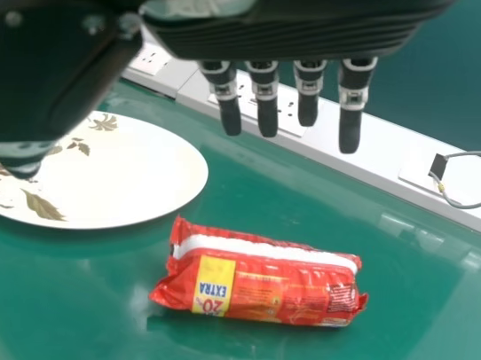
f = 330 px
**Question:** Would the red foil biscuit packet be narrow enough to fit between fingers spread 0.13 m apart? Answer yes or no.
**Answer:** Yes

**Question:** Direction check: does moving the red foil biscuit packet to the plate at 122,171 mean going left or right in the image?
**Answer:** left

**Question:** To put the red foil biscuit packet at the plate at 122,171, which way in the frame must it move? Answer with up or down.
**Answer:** up

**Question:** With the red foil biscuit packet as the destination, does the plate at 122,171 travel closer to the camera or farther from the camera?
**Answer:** closer

